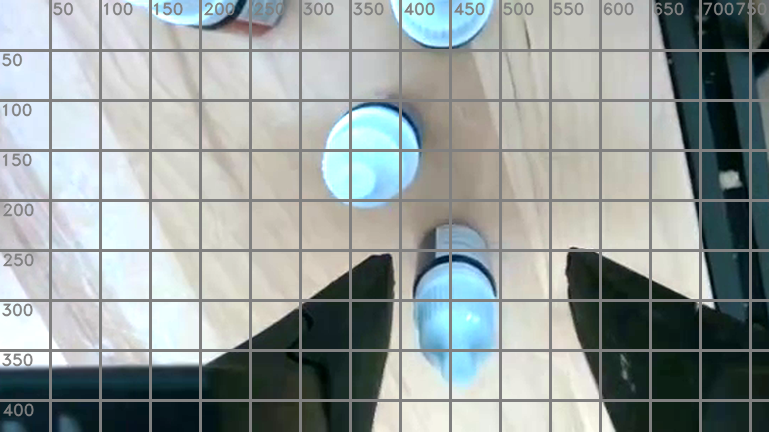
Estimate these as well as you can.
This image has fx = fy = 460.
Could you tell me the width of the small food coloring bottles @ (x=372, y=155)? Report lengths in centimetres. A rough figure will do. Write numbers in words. two centimetres
